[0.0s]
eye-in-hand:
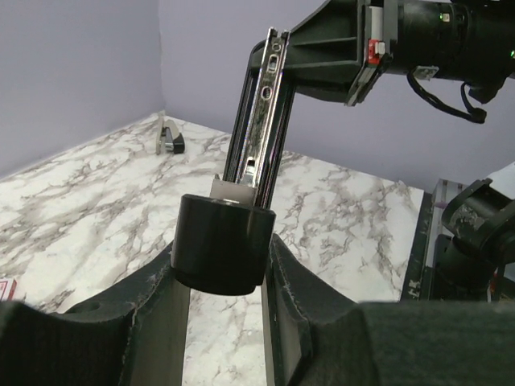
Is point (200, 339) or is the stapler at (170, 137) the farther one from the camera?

It's the stapler at (170, 137).

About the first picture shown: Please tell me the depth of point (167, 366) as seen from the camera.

I'd estimate 8.5 centimetres.

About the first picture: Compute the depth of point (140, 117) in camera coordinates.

Approximately 94.0 centimetres.

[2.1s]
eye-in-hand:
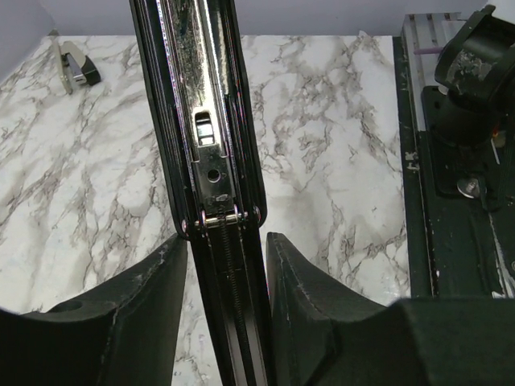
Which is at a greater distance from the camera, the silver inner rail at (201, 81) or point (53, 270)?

Point (53, 270) is the more distant one.

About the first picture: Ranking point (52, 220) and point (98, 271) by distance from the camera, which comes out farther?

It's point (52, 220).

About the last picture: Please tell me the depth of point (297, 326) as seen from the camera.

Point (297, 326) sits about 7.3 centimetres away.

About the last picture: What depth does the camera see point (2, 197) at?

Depth: 46.4 centimetres.

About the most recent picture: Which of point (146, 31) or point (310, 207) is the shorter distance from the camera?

Point (146, 31).

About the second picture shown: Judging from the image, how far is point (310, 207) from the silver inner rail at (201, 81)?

31.2 centimetres or so.

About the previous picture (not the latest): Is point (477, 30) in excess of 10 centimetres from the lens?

yes

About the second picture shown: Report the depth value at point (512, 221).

Its depth is about 37.6 centimetres.

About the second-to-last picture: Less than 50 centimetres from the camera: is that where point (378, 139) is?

no

